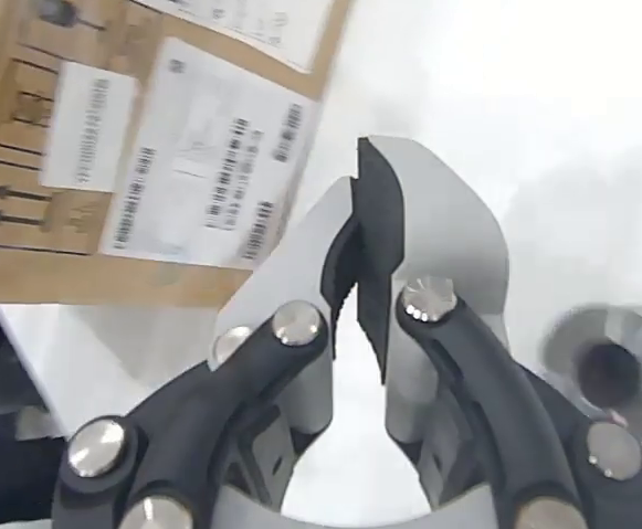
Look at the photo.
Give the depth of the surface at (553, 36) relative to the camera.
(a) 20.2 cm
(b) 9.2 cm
a
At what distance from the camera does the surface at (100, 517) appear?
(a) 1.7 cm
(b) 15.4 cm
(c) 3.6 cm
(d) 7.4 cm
d
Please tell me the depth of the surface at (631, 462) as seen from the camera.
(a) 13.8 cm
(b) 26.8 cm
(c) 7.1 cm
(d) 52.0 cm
c
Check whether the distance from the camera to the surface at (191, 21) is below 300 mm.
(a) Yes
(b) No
a
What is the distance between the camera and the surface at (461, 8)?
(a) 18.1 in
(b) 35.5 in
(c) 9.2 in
c
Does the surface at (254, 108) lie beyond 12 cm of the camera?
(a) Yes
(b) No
a
